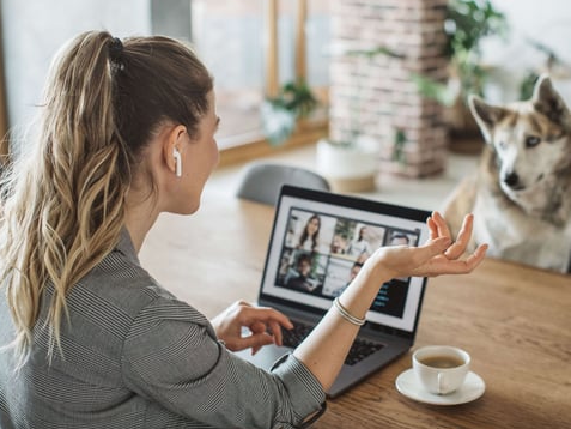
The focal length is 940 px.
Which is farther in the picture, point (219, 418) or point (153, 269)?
point (153, 269)

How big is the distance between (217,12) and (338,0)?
35.2 inches

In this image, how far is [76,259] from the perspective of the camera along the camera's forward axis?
1297 millimetres

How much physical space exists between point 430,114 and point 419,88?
0.35 meters

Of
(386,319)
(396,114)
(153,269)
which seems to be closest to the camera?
(386,319)

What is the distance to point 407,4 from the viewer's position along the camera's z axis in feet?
18.6

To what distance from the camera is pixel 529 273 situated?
2.10 m

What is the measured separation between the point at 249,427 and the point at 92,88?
53 centimetres

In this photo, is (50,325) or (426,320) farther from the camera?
(426,320)

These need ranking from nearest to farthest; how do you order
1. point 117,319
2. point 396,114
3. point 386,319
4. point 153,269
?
point 117,319 → point 386,319 → point 153,269 → point 396,114

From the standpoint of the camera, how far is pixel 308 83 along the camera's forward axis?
7.21m

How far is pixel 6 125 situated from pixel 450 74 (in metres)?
3.32

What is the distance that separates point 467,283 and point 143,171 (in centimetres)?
93

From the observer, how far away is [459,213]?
2628 millimetres

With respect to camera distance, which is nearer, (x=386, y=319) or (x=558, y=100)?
(x=386, y=319)

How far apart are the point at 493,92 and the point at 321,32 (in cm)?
145

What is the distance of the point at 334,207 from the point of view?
1808 mm

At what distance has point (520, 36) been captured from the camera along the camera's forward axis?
7396 millimetres

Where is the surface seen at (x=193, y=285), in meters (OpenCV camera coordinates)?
(-0.20, 0.16, 2.07)

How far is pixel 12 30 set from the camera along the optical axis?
5.32 meters

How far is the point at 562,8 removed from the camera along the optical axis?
717cm

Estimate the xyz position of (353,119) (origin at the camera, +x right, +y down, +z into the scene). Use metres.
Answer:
(0.44, -0.62, 6.07)

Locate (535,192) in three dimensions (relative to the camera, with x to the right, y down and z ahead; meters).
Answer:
(0.62, -0.05, 2.32)
